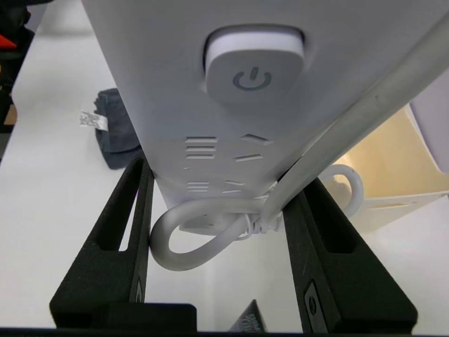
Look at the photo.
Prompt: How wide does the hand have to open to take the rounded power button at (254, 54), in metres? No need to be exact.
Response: Something like 0.02 m.

